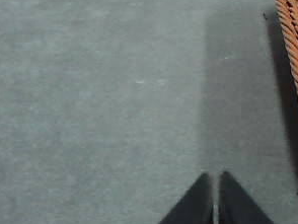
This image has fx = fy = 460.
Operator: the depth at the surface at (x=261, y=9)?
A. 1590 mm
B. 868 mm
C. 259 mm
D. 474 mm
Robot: D
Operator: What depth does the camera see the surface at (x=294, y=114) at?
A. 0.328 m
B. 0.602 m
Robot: A
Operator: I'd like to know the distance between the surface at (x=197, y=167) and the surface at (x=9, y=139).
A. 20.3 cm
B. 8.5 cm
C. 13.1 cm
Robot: C
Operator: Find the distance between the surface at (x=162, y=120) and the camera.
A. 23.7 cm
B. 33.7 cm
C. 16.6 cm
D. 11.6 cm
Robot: B
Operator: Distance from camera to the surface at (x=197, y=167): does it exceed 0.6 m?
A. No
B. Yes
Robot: A
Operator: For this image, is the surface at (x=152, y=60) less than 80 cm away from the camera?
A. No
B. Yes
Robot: B
